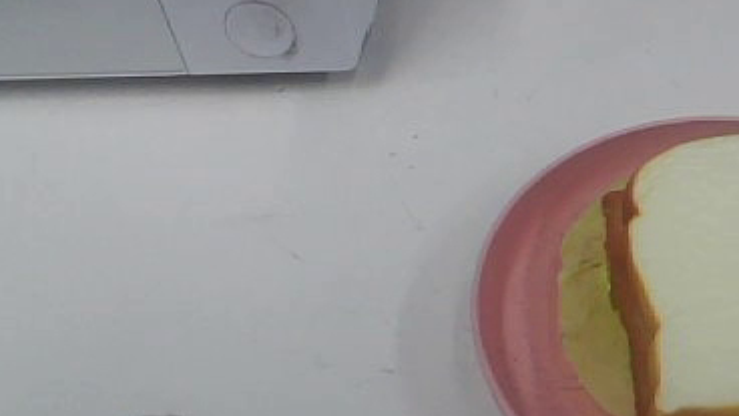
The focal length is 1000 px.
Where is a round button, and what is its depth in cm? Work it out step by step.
Position in the image: (260, 29)
Edge pixels: (225, 29), (294, 29)
Size in the image = 294 - 225 = 69 px
Physical size ≈ 3.5 cm
Distance from the camera = focal length · physical size / size in the image = 1000 · 3.5 / 69 = 50.7 cm
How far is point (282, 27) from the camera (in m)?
0.510
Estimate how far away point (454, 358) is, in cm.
42.6
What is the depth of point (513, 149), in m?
0.506
